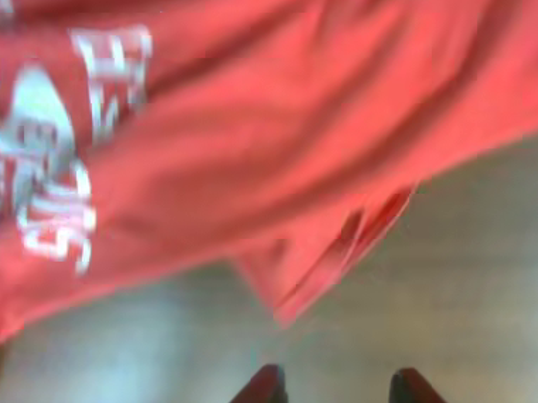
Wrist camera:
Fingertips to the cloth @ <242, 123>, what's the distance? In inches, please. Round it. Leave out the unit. 9
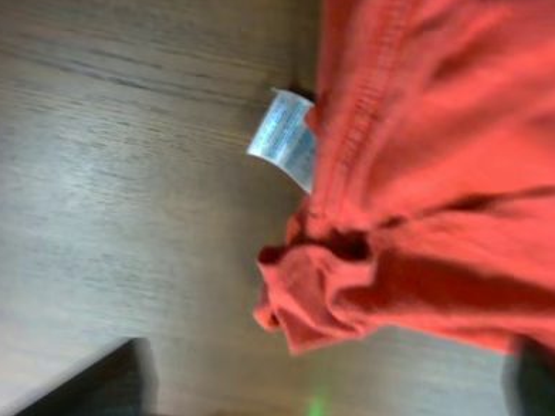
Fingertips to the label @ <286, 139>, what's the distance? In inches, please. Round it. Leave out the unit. 5
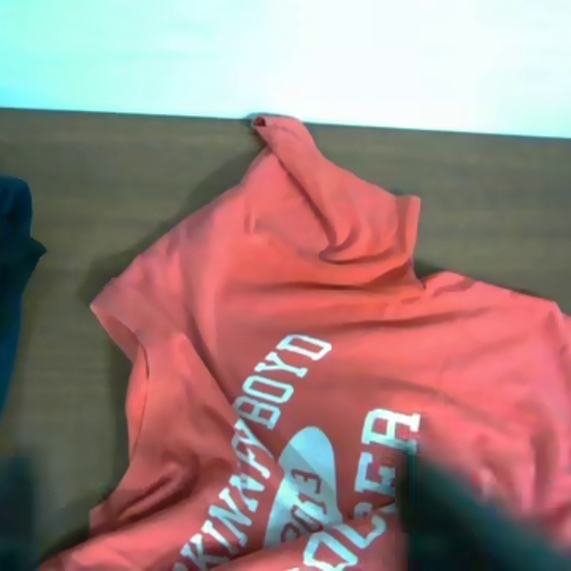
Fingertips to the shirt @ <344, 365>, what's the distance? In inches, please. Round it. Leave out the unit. 15
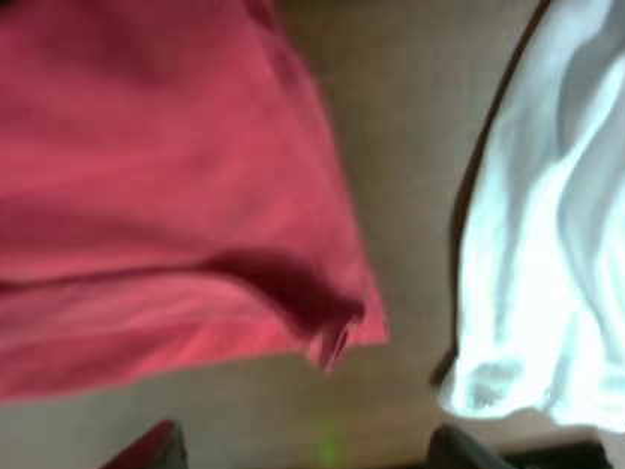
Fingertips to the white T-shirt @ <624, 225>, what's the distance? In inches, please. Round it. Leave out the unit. 6
